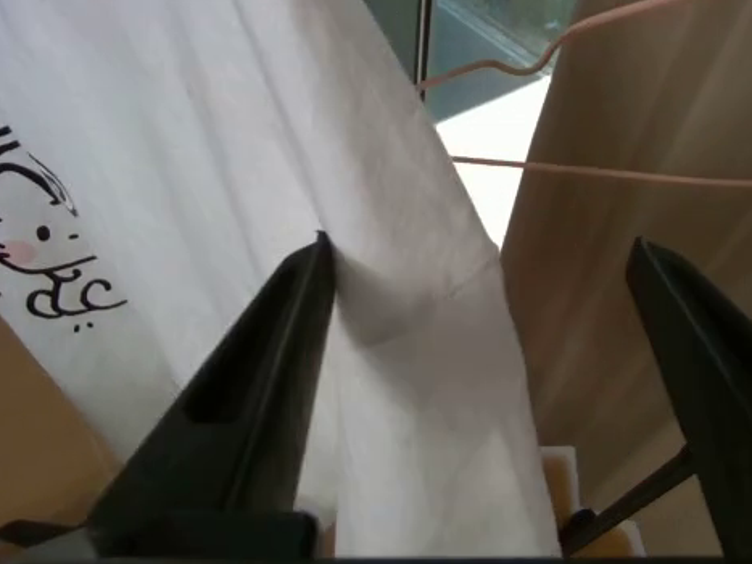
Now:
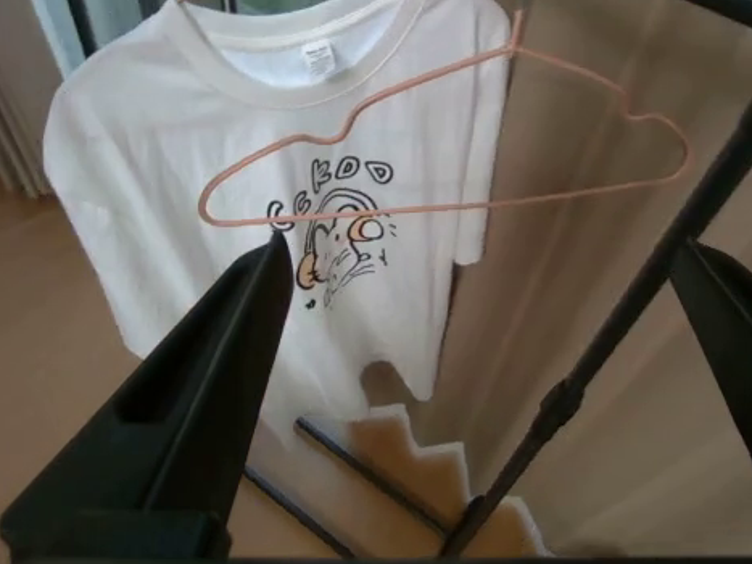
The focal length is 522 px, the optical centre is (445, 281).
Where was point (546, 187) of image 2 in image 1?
[750, 177]
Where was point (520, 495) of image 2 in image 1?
[636, 518]
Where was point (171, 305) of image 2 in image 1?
hidden
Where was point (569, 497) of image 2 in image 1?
[695, 536]
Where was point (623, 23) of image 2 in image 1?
out of view
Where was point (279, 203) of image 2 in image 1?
hidden
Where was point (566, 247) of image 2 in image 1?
out of view
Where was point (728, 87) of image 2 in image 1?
out of view
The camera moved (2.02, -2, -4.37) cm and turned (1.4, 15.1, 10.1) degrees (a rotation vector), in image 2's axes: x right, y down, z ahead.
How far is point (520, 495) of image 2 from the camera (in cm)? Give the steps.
Same point in image 1: (636, 518)
Lens distortion: small
Without the rotation = (636, 518) rotated by (-1.4, -15.1, -10.1) degrees = (529, 494)
Shift in x = 529 − 520 = 9 px, too small to triangulate
Depth ≈ 128.1 cm
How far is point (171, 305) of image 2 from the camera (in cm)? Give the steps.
Same point in image 1: hidden, so can't triangulate
Depth ≈ 59.9 cm
